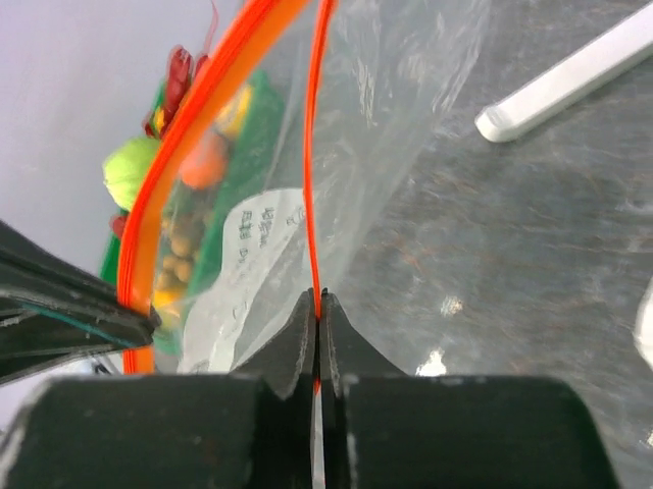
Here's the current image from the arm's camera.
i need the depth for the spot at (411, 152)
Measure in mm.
417 mm
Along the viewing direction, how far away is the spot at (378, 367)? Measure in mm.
81 mm
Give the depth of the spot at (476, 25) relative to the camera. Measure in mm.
403 mm
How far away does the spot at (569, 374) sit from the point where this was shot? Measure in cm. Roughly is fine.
30 cm
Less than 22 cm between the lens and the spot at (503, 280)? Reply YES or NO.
NO
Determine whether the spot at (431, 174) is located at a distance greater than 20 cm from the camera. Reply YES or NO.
YES
